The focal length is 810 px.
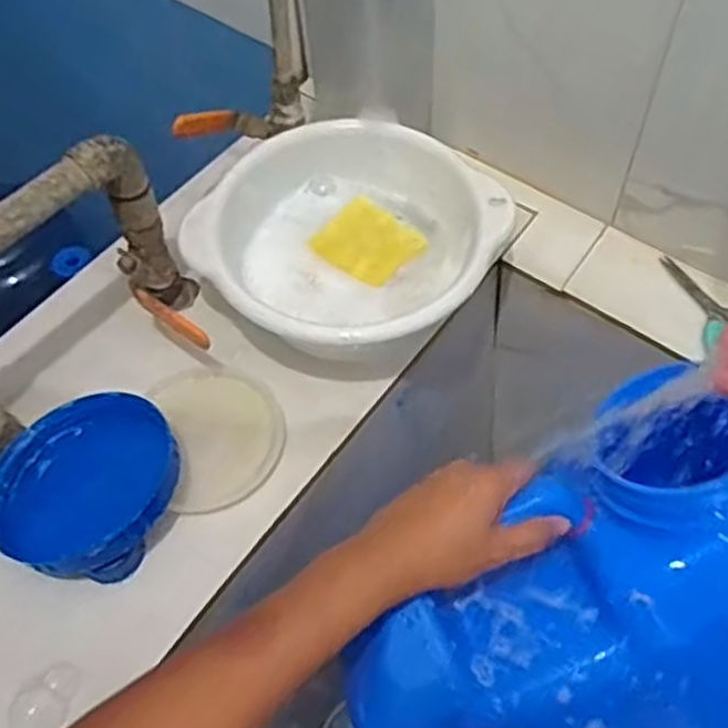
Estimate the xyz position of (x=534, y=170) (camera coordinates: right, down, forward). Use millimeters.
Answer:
(148, -168, 687)

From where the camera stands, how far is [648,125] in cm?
57.8

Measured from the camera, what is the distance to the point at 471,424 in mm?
760

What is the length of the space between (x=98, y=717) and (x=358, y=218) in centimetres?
39.4

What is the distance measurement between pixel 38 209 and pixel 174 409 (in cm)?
17.2

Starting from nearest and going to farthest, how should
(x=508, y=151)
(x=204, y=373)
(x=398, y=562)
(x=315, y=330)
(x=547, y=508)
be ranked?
(x=398, y=562) → (x=547, y=508) → (x=315, y=330) → (x=204, y=373) → (x=508, y=151)

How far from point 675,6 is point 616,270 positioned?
209mm

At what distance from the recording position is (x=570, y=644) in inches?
19.03

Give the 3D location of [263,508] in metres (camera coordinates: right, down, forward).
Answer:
(-0.067, 0.098, 0.555)

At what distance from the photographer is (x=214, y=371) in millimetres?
608

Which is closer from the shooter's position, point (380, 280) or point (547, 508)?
point (547, 508)

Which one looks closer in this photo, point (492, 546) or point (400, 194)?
point (492, 546)

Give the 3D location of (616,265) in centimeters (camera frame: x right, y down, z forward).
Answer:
(20.9, -8.2, 64.9)

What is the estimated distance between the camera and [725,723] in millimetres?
514

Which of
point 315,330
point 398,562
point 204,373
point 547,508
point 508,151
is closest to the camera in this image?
point 398,562

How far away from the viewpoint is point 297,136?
640mm

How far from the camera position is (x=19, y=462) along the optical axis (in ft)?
1.879

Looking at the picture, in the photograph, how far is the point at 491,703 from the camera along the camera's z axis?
0.484m

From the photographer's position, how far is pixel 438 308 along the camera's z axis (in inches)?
21.51

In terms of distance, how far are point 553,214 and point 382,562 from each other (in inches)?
14.88

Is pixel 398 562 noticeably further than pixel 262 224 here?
No

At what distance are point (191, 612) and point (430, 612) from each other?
0.156 meters

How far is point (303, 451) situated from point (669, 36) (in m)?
0.376
